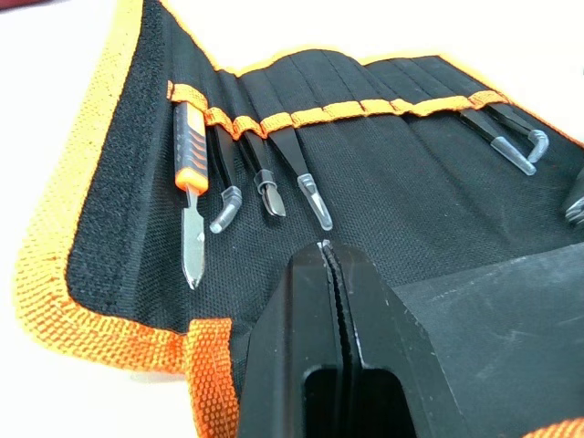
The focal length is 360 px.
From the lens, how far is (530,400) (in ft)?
0.27

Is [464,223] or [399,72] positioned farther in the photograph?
[399,72]

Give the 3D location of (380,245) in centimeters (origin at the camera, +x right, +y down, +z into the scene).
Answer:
(2.8, 0.9, 11.5)

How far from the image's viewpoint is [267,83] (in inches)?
7.40

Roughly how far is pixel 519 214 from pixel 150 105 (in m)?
0.14

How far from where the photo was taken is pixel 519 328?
9.5 centimetres

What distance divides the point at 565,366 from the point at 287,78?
16.6 centimetres

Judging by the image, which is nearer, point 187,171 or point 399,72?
point 187,171

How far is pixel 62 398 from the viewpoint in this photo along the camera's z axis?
8.4 centimetres

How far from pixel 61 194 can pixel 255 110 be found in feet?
0.33

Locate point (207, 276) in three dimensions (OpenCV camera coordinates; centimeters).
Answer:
(-2.4, 1.7, 10.4)

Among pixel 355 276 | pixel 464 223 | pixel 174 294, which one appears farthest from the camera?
pixel 464 223

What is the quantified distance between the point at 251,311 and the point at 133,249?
35mm

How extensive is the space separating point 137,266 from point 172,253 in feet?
0.04

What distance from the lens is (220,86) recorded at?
17.8 cm

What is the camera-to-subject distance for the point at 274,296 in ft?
0.24

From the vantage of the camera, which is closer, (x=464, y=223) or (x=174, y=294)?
(x=174, y=294)

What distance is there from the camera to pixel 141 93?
0.13m

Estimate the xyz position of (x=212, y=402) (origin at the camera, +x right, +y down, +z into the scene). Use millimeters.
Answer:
(-17, 39, 75)

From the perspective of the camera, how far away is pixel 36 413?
0.08 m

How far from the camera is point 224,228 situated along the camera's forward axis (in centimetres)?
11.8

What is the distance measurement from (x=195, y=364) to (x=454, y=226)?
9.2cm

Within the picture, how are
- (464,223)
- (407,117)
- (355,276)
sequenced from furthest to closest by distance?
1. (407,117)
2. (464,223)
3. (355,276)
